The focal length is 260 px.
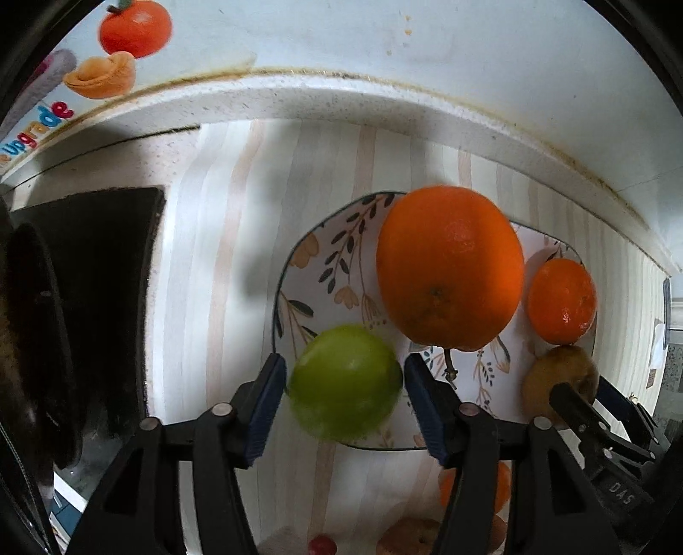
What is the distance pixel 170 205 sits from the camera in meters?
0.160

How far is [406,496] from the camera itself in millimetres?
169

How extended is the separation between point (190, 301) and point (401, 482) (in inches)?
8.49

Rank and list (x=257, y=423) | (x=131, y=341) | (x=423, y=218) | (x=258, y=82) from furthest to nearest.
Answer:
1. (x=131, y=341)
2. (x=258, y=82)
3. (x=423, y=218)
4. (x=257, y=423)

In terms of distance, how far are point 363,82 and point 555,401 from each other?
0.807ft

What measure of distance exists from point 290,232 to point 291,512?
0.228 metres

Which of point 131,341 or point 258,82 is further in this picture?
point 131,341

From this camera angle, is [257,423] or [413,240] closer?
[257,423]

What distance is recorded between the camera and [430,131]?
0.544ft

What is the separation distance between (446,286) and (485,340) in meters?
0.040

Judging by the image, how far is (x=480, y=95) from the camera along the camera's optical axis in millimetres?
125

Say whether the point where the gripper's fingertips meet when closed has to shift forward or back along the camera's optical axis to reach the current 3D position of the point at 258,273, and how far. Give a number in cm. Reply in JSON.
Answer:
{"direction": "forward", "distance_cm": 3.5}

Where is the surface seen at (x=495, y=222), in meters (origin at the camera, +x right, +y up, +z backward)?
(0.066, 0.029, -0.098)

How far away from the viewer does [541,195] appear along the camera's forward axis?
188mm

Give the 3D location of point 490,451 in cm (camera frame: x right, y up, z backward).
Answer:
(3.8, -4.2, -5.1)

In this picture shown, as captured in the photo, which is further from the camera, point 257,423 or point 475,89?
point 475,89

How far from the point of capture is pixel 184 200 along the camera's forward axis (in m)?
0.161

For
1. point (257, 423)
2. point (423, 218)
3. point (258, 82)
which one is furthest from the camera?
point (258, 82)

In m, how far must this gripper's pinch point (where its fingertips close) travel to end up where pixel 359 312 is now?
0.040

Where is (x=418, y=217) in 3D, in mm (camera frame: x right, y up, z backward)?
(32, 31, -105)

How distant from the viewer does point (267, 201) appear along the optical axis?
16.6 cm

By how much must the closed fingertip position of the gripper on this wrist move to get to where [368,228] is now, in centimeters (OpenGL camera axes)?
(1.5, 7.2, -2.5)

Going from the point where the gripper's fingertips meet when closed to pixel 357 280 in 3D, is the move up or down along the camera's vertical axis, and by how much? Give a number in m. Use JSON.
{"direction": "up", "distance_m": 0.041}

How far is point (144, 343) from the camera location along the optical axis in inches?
6.14

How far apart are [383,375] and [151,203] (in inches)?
7.96

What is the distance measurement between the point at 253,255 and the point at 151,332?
0.334 ft

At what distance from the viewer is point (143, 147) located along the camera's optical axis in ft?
0.525
